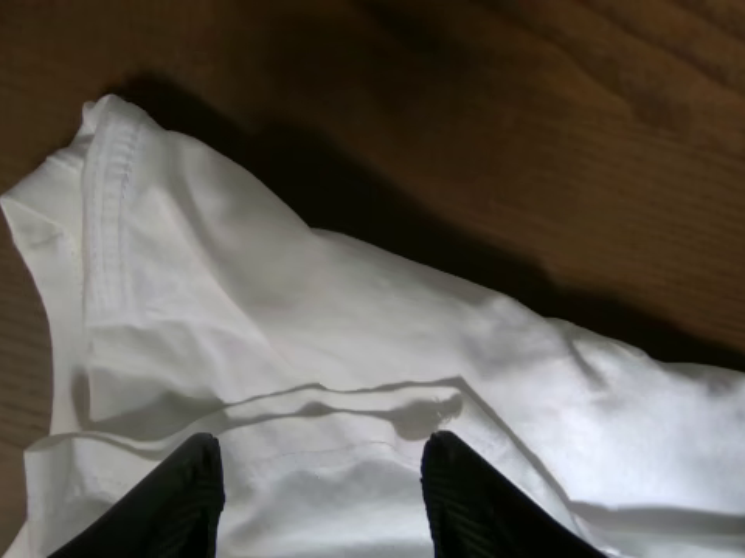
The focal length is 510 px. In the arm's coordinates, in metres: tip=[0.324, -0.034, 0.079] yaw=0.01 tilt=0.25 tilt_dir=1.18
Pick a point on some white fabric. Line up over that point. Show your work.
White fabric: at (249, 330)
Going straight down, the gripper lands at: (300, 337)
Error right in the picture ≈ -0.017 m
Error up in the picture ≈ 0.000 m
Picture right, in the arm's axes = (cos(yaw), sin(yaw)) = (cos(0.01), sin(0.01)) = (1.000, 0.010)
Picture up, in the arm's axes = (-sin(yaw), cos(yaw)) = (-0.010, 1.000)
Move = error right · picture right + error up · picture up = -0.017 · (1.000, 0.010) + 0.000 · (-0.010, 1.000) = (-0.017, 0.000) m
Target = tip + move = (0.324, -0.034) + (-0.017, 0.000) = (0.307, -0.034) m
Length of the move = √((-0.017)² + 0.000²) = 0.017 m
Already lined up (within 0.02 m)? 0.017 < 0.02, so yes
